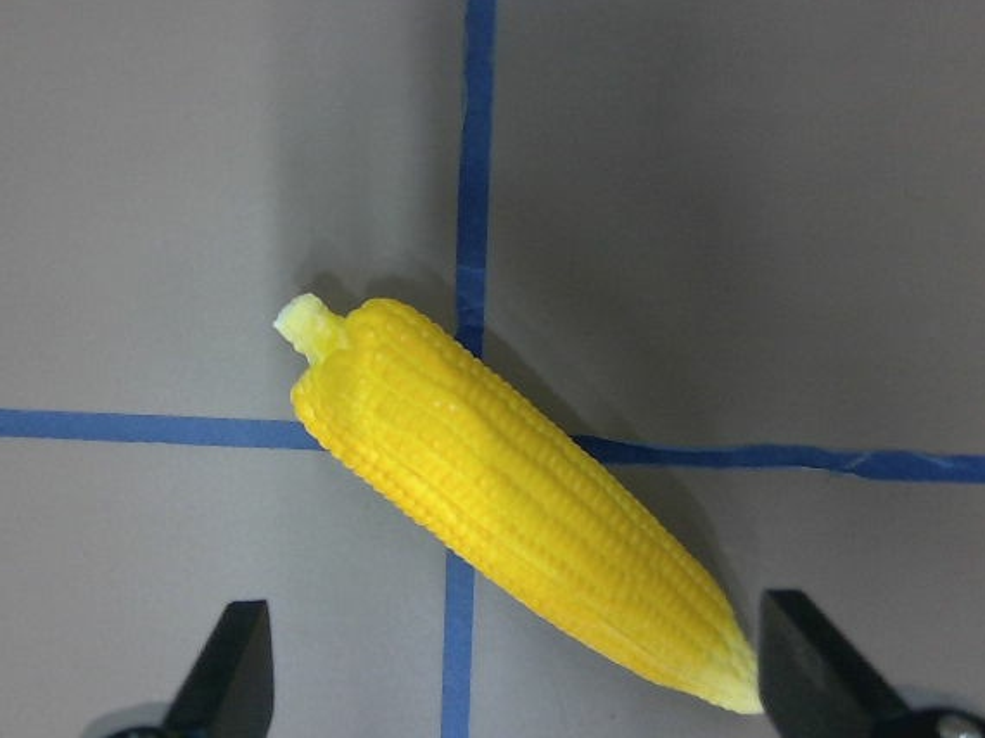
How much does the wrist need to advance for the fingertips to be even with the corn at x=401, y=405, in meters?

0.068 meters

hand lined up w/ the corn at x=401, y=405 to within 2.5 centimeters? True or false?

false

